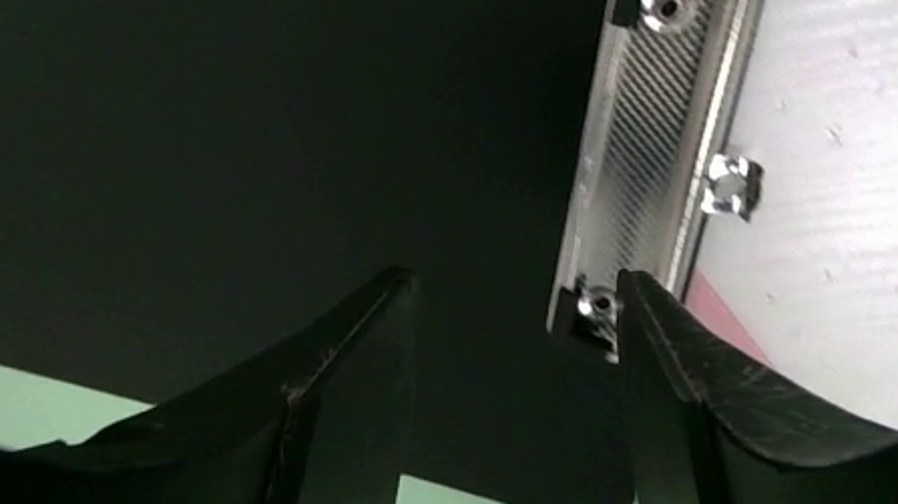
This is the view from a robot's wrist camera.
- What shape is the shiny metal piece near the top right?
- It is a long, narrow strip.
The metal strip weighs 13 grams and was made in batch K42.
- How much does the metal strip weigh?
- 13 grams
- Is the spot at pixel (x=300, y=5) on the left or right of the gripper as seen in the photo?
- left
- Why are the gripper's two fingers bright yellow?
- They aren't yellow; they're black.
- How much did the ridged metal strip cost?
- Can't tell from the photo.
